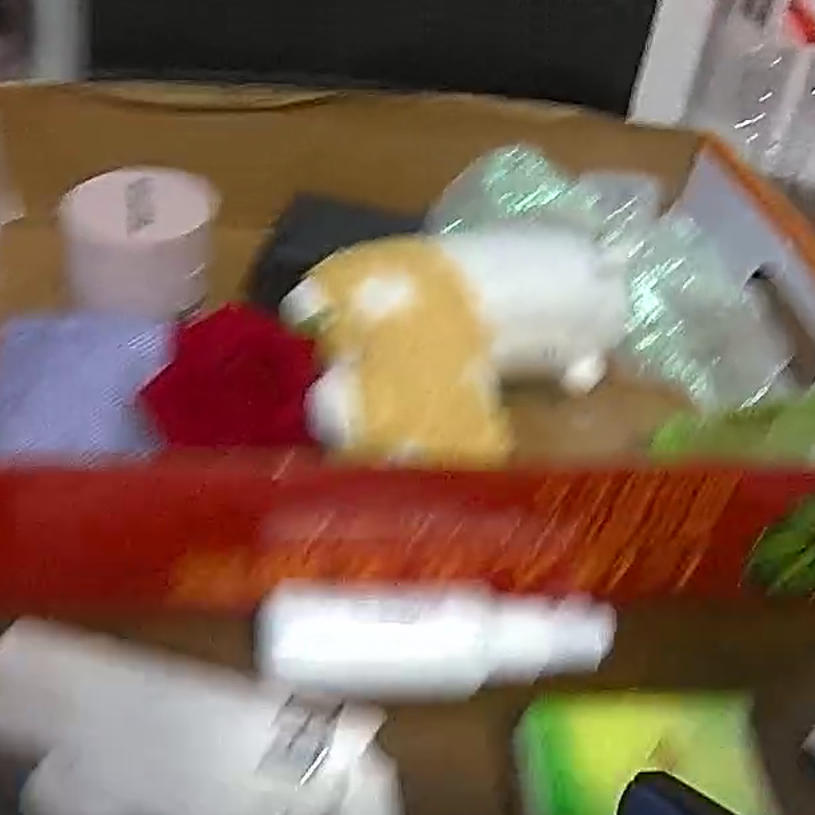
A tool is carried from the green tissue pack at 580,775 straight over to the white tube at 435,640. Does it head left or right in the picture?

left

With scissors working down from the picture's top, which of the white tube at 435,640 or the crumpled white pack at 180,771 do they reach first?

the white tube

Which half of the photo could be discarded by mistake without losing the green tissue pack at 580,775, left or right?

left

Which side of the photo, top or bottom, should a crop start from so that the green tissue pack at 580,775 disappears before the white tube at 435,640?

bottom

